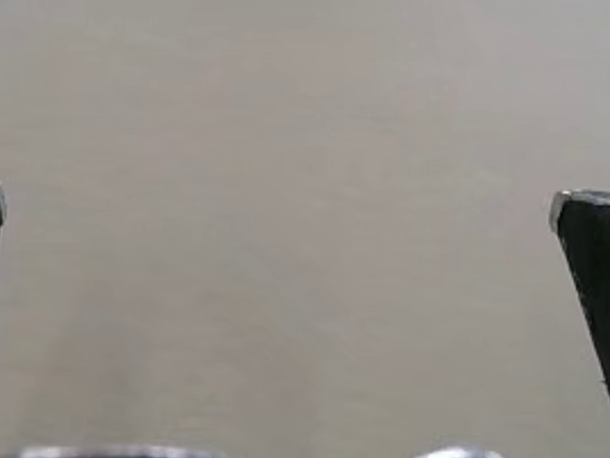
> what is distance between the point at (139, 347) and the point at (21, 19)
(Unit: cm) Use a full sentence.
The distance from the point at (139, 347) to the point at (21, 19) is 9.3 centimetres.
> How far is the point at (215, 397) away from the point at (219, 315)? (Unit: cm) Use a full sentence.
Taking depth into account, the point at (215, 397) and the point at (219, 315) are 1.6 centimetres apart.
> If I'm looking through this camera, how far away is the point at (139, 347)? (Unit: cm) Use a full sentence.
In camera coordinates, the point at (139, 347) has a depth of 13.5 centimetres.
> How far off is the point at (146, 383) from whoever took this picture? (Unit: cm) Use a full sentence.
The point at (146, 383) appears at a camera distance of 13.1 centimetres.
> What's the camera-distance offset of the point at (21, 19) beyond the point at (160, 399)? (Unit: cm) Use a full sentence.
The point at (21, 19) is more remote from the camera than the point at (160, 399) by 6.1 centimetres.
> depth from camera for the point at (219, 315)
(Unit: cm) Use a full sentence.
As far as I can tell, the point at (219, 315) is 14.4 centimetres from the camera.
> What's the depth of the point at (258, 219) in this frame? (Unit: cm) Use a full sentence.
The distance from the camera to the point at (258, 219) is 16.3 centimetres.
